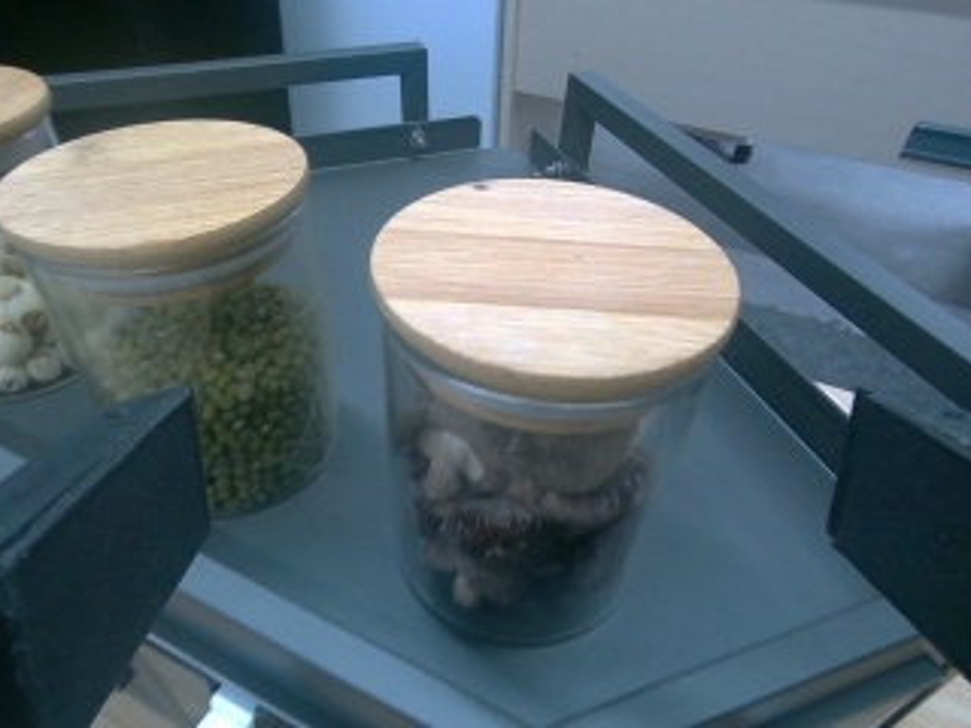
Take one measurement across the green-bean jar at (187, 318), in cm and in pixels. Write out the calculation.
Real size ≈ 5.6 cm
Edge pixels: (60, 332), (323, 304)
Apparent size = √((323 − 60)² + (332 − 304)²) = 264 px
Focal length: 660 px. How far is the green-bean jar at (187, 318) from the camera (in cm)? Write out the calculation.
Distance = focal length × real size / apparent size = 660 × 5.6 / 264 = 14.0 cm
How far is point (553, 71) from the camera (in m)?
1.47
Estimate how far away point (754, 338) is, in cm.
21.1
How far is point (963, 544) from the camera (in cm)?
7.0
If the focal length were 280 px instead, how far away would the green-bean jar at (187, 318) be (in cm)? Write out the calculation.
Distance = focal length × real size / apparent size = 280 × 5.6 / 264 = 5.9 cm
